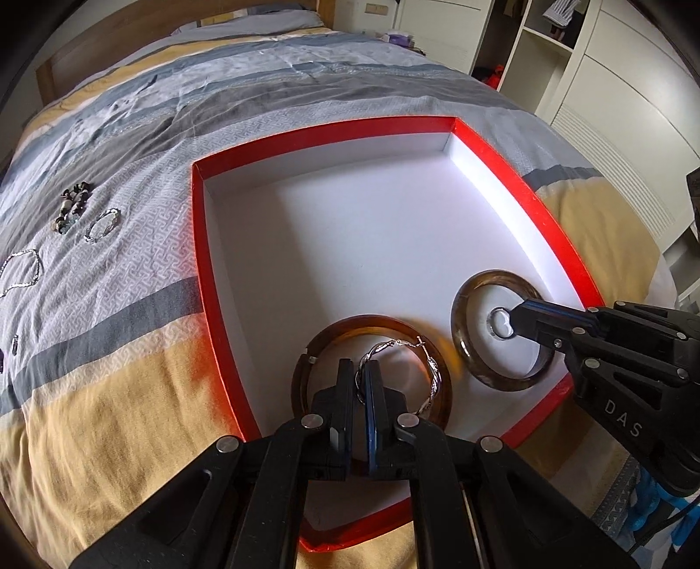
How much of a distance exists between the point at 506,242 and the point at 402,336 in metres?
0.12

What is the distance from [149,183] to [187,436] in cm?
20.8

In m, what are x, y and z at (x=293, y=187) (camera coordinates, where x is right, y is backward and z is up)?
(-0.042, -0.170, 0.076)

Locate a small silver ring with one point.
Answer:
[499,322]

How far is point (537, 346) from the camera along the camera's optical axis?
0.14m

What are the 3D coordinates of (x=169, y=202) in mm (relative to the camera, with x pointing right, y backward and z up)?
(-140, -158, 72)

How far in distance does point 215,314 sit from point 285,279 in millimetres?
49

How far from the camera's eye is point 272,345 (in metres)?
0.12

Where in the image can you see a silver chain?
(22, 274)

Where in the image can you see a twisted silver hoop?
(435, 375)

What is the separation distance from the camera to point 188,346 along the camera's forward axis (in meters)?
0.11

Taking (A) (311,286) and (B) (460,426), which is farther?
(A) (311,286)

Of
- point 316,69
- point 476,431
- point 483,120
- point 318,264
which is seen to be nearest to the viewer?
point 476,431

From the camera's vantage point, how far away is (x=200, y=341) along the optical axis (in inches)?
4.57

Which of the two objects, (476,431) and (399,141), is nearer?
(476,431)

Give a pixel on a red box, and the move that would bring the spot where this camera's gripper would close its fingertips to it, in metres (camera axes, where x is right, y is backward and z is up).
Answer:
[199, 245], offset (-0.071, 0.023, 0.059)

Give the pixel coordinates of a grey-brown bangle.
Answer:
(464,302)

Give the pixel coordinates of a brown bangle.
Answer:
(372, 324)

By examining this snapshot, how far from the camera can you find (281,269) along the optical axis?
14.3cm

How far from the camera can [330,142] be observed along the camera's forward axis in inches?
6.39

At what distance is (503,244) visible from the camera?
173mm

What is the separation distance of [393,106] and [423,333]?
0.875 feet

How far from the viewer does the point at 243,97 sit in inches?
10.22
